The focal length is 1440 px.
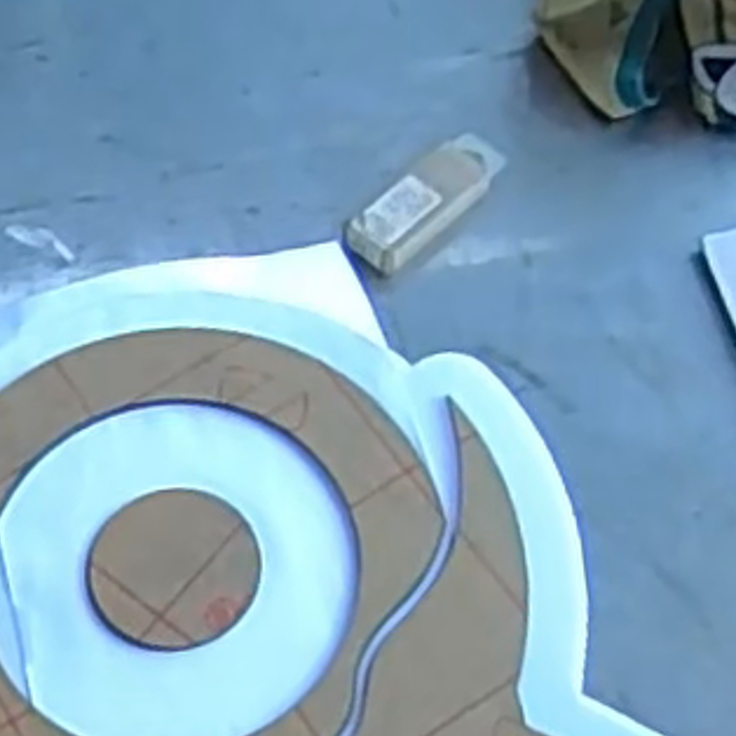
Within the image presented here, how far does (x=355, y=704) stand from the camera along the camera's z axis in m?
0.579

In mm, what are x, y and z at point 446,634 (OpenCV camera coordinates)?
(32, 110, 595)

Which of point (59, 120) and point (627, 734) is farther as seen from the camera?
point (59, 120)

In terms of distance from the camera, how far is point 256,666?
1.921 ft

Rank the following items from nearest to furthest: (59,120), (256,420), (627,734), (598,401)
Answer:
(627,734) < (256,420) < (598,401) < (59,120)

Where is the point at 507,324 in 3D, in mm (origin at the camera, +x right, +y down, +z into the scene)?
(71, -22, 750)

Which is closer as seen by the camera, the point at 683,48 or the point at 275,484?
the point at 275,484

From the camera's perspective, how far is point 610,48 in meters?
0.816

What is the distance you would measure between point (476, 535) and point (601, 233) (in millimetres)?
234

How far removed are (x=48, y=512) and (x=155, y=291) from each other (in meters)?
0.124

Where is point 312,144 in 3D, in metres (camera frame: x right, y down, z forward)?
(-0.031, -0.124, 0.806)

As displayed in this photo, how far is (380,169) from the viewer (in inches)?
30.83

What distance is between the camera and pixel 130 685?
22.86 inches

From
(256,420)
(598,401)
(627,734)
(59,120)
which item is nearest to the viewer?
(627,734)

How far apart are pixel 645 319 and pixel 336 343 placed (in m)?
0.185

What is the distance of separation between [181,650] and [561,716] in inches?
6.18

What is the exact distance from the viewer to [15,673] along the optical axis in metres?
0.583

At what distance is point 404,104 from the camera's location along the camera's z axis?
82.3cm

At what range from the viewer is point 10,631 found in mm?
591

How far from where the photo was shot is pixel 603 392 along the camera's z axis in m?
0.737

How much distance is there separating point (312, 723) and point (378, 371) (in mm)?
169

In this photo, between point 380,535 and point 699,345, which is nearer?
point 380,535

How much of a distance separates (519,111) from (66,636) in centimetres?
41.3
